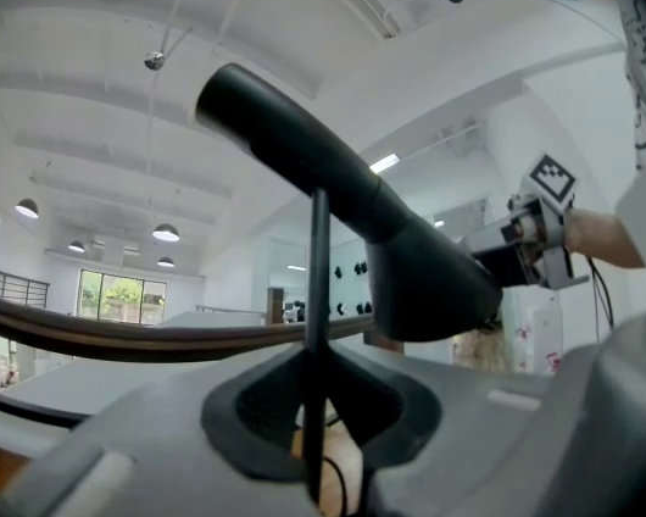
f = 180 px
The camera sees the surface at column 363, row 253 at a depth of 3.8 m.
The surface at column 272, row 292 lies at roughly 2.0 m from the camera.
The surface at column 201, row 145 and the surface at column 468, row 250 are 4.1 m apart.
Going straight from the surface at column 363, row 253 to the surface at column 272, row 292 covers 2.3 m.
Compared with the surface at column 189, row 124, the surface at column 416, row 178 is farther from the lens by 1.0 m.
The depth at the surface at column 272, row 318 is 2.0 m.
Of the surface at column 468, row 250 and the surface at column 201, row 145, the lower depth value goes to the surface at column 468, row 250.
